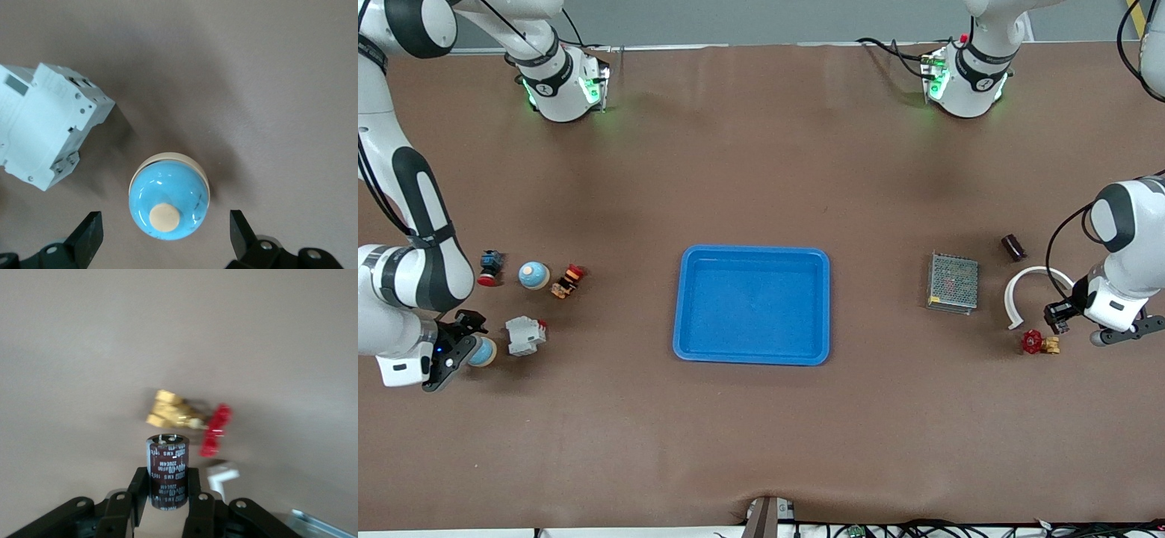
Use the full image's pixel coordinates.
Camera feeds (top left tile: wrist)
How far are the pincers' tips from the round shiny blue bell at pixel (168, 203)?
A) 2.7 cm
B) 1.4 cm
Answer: A) 2.7 cm
